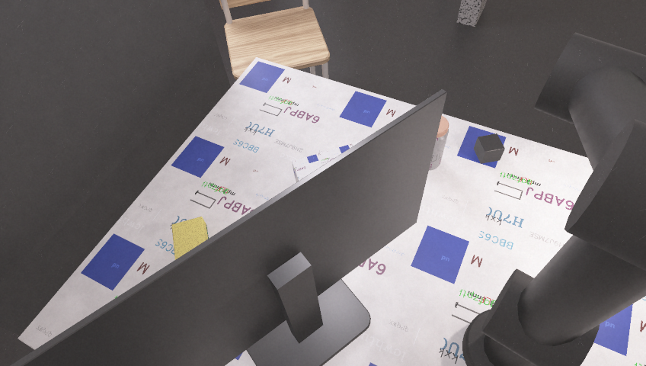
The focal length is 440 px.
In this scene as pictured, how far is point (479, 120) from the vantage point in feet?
7.512

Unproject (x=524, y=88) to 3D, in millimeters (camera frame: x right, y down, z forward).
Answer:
(1098, -517, 2399)

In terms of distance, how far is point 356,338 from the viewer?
80.2cm

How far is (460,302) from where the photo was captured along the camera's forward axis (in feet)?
2.732

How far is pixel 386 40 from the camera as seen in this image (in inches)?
106.08

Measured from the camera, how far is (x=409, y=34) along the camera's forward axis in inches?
106.69

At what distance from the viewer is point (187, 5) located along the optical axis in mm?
1152

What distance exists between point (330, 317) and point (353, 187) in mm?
347

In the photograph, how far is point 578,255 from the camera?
42.6cm

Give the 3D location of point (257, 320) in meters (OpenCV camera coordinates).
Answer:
(-0.100, 0.211, 0.676)

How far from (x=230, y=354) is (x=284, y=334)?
0.133 m

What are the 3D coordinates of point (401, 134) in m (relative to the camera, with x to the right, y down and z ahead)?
(0.101, -0.062, 0.562)

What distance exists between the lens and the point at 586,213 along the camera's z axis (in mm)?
343

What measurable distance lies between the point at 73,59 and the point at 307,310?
0.704 meters

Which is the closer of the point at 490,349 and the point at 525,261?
the point at 490,349

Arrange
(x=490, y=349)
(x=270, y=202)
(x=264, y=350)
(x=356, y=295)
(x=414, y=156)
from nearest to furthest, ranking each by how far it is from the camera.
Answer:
1. (x=270, y=202)
2. (x=414, y=156)
3. (x=490, y=349)
4. (x=264, y=350)
5. (x=356, y=295)

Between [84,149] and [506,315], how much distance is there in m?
0.938

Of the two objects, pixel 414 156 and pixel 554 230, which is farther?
pixel 554 230

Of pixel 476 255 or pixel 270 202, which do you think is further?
pixel 476 255

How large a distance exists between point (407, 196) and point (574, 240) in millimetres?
303

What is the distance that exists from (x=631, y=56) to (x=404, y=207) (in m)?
0.372

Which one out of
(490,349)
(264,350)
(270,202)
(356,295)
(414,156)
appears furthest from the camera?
(356,295)

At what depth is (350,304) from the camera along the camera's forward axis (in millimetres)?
833
